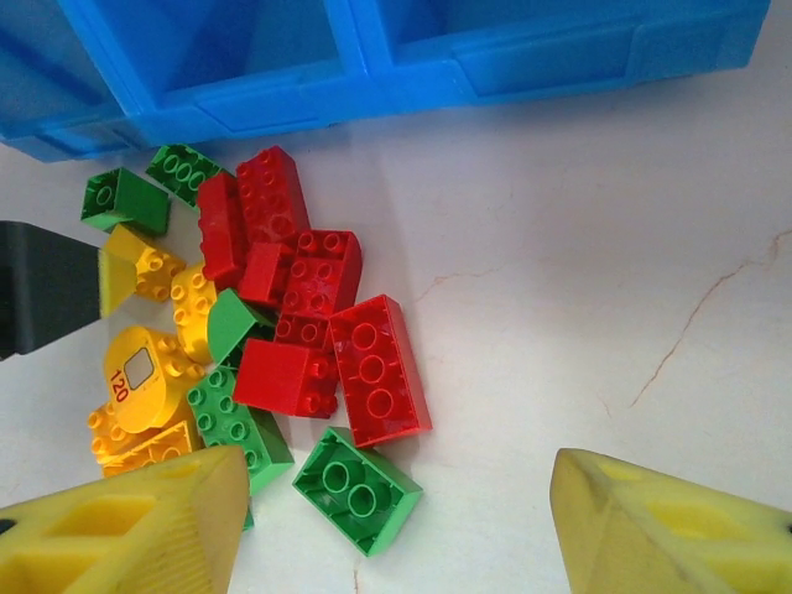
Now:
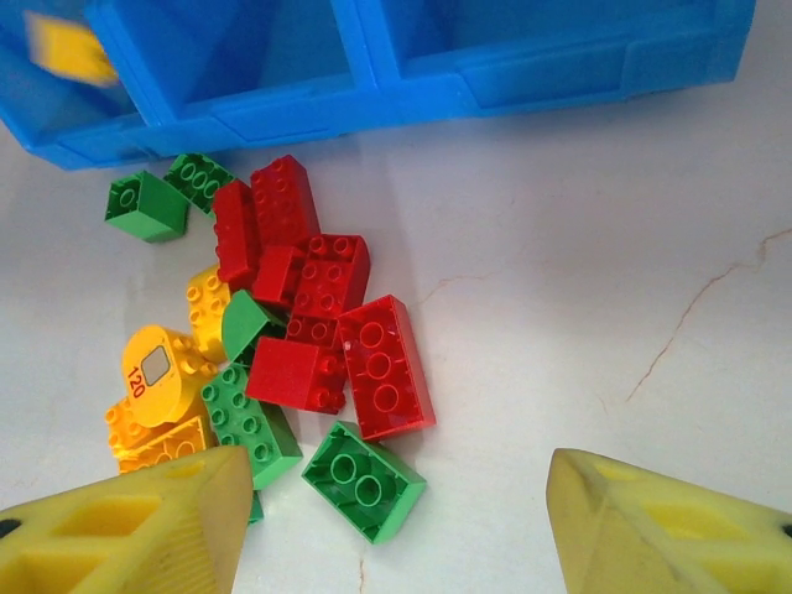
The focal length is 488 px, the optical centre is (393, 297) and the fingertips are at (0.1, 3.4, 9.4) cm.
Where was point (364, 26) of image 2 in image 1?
[353, 9]
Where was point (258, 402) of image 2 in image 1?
[246, 407]
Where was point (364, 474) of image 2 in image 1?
[358, 482]
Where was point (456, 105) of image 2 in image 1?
[451, 93]
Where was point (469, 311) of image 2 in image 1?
[466, 310]
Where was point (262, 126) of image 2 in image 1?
[248, 116]
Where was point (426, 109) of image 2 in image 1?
[420, 97]
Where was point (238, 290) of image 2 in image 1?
[224, 289]
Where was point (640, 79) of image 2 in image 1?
[647, 65]
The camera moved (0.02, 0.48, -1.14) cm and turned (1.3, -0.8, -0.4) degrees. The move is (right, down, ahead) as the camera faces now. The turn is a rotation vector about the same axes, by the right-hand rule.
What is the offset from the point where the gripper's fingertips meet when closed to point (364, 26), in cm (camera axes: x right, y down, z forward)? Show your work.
Match in image 1: (353, 9)
Lens distortion: small
Corrected for the turn = (353, 9) rotated by (-1.3, 0.8, 0.4) degrees = (362, 24)
Shift in x = 362 − 364 = -2 px, too small to triangulate
Depth by eye ≈ 22.2 cm
Right of the camera = (x − centre x) × depth ÷ focal length = (364 − 393) × 22.2 ÷ 488 = -1.3 cm
Down from the camera = (y − centre y) × depth ÷ focal length = (26 − 297) × 22.2 ÷ 488 = -12.3 cm
From the fingertips = (right, down, depth) − fingertips = (-1.3, -12.3, 22.2) − (0.1, 3.4, 9.4) = (-1.4, -15.7, 12.8) cm
Would closing now pinch that exact spot? no
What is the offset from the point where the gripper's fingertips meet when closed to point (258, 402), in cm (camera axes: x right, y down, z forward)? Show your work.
Match in image 1: (246, 407)
Lens distortion: small
Corrected for the turn = (246, 407) rotated by (-1.3, 0.8, 0.4) degrees = (252, 417)
Shift in y = 417 − 402 = 15 px
Pixels from centre = 417 − 297 = 120 px
Depth = (focal length × move down − pixels from centre × move ahead) ÷ shift = (488 × 0.48 − 120 × (-1.14)) ÷ 15 = (234.24 − (-136.8)) ÷ 15 = 371.04 ÷ 15 = 24.7 cm
Right of the camera = (x − centre x) × depth ÷ focal length = (258 − 393) × 24.7 ÷ 488 = -6.8 cm
Down from the camera = (y − centre y) × depth ÷ focal length = (402 − 297) × 24.7 ÷ 488 = 5.3 cm
From the fingertips = (right, down, depth) − fingertips = (-6.8, 5.3, 24.7) − (0.1, 3.4, 9.4) = (-6.9, 1.9, 15.3) cm
Would closing now pinch that exact spot? no
